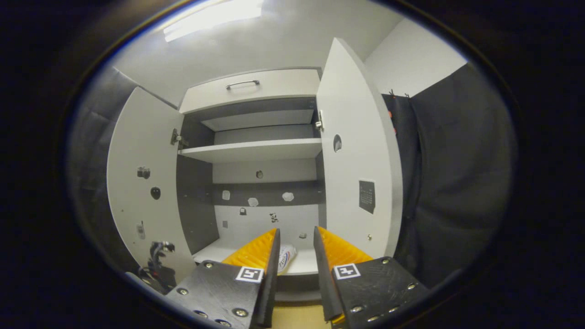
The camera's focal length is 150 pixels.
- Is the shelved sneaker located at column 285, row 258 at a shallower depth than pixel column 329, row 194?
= no
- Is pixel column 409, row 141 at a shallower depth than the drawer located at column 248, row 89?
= no
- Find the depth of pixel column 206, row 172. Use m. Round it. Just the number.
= 0.58
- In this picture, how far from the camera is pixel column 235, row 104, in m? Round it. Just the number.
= 0.40
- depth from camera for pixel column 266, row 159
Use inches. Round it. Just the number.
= 24
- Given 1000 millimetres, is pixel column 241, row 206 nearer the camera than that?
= yes
